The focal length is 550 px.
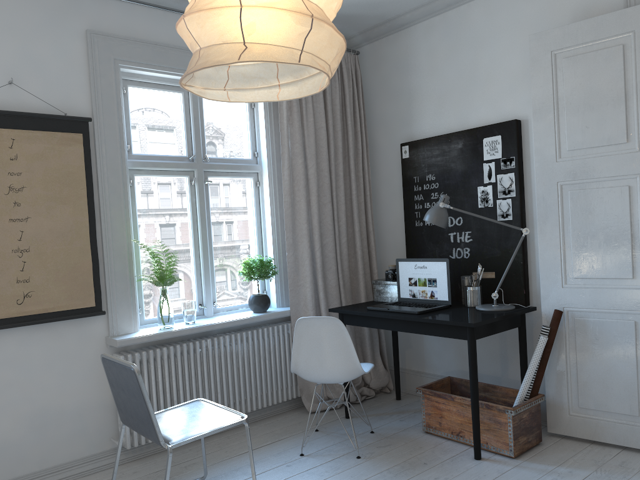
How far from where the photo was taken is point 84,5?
10.5 feet

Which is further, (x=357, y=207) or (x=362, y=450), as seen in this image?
(x=357, y=207)

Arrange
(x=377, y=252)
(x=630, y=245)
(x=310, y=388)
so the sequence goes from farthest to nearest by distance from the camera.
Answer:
(x=377, y=252), (x=310, y=388), (x=630, y=245)

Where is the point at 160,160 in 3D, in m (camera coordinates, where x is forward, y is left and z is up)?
(3.59, 1.03, 0.58)

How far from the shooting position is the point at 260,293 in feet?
13.4

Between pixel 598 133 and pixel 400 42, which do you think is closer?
pixel 598 133

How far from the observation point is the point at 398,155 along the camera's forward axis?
167 inches

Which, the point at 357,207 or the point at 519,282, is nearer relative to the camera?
the point at 519,282

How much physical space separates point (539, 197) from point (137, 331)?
2518mm

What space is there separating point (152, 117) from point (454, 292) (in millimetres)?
2348

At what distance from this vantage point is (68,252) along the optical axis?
309cm

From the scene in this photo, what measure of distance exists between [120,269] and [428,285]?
6.31ft

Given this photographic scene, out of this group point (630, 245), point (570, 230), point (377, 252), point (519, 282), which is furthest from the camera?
point (377, 252)

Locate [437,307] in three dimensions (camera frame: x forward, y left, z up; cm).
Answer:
(342, -72, -35)

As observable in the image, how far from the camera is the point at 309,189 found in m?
3.95

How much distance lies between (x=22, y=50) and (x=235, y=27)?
2.58m

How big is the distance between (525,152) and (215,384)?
2458 millimetres

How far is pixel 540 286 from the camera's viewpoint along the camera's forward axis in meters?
3.44

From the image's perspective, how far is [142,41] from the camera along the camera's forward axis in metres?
3.40

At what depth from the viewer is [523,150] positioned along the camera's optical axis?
11.4 ft

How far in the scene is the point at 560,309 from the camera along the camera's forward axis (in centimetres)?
319

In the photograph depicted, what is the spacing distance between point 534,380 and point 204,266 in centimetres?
218

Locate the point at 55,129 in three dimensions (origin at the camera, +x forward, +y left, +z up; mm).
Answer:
(3048, 1452, 666)
